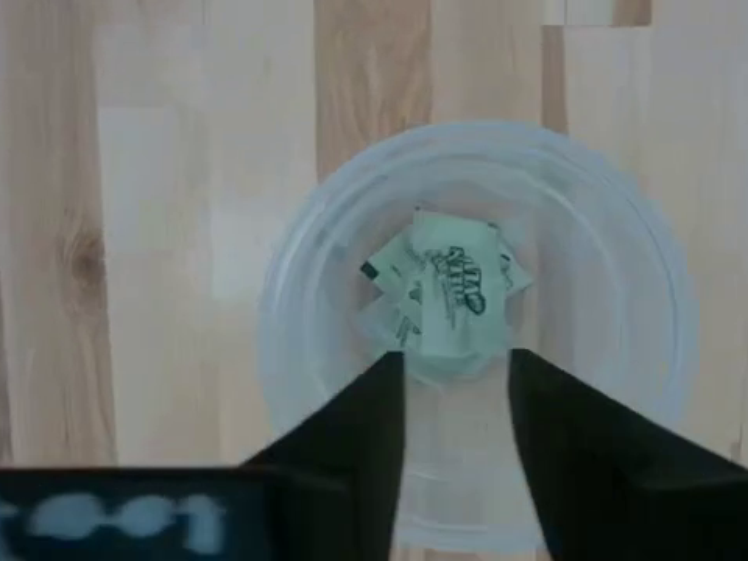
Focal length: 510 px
The gripper's remaining advance to be level with the pale mint Truvia packet is 71 millimetres.
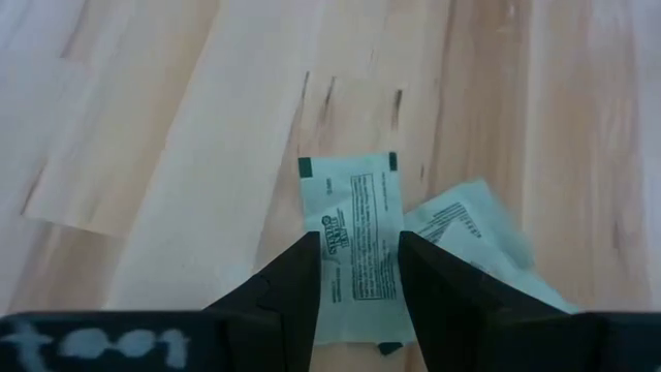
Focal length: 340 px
The gripper's remaining advance to be level with the green packet at pixel [349, 185] is 10 millimetres.
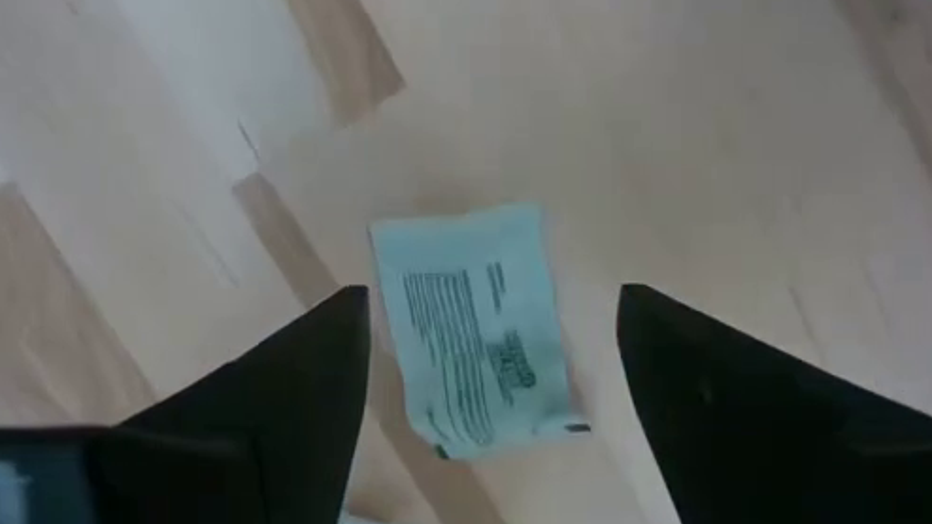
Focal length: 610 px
The gripper's remaining advance to be level with the green packet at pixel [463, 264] is 12 millimetres.
